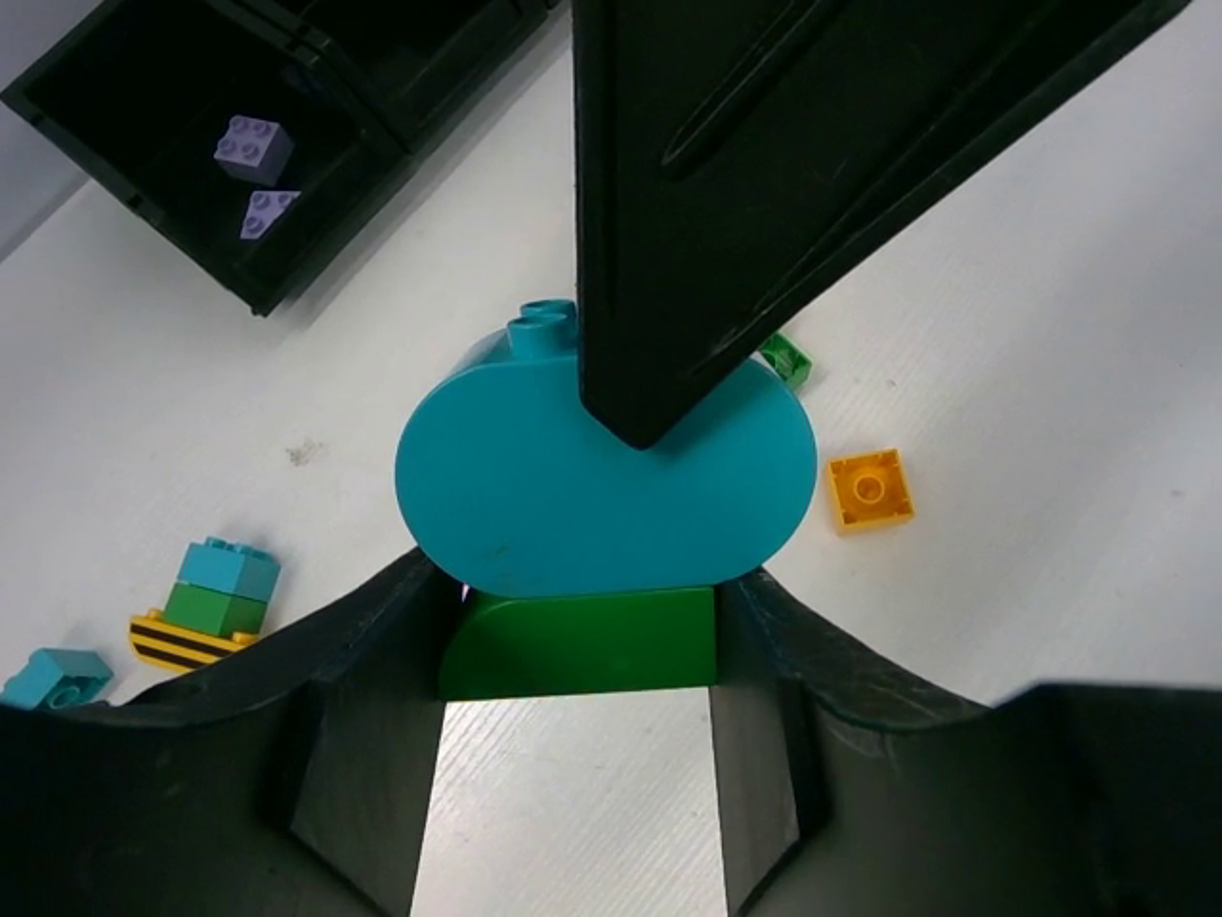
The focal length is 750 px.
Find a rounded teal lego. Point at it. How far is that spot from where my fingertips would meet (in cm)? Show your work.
Where the fingertips would meet: pixel (575, 554), depth ≈ 14.9 cm
Rounded teal lego: pixel (524, 497), depth ≈ 11.0 cm
Forward = object depth - fingertip depth = 11.0 - 14.9 = -3.9 cm
Right of the fingertips ≈ -0.6 cm
Down from the fingertips ≈ -1.3 cm
Total distance = √(forward² + right² + down²) = √((-3.9)² + (-0.6)² + (-1.3)²) = 4.2 cm
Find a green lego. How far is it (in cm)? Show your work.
Location: (631, 640)
Opposite edges: (450, 647), (715, 640)
Span in pixels = √((715 - 450)² + (647 - 640)²) = 265 px
True span ≈ 4.3 cm
Distance from the camera = focal length × true span / span in pixels = 750 × 4.3 / 265 = 12.2 cm
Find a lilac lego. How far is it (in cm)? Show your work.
Location: (256, 148)
Opposite edges: (226, 135), (286, 165)
Span in pixels = √((286 - 226)² + (165 - 135)²) = 67 px
True span ≈ 3.7 cm
Distance from the camera = focal length × true span / span in pixels = 750 × 3.7 / 67 = 41.4 cm
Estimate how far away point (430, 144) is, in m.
0.44
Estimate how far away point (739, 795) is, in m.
0.10
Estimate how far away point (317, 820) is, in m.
0.08
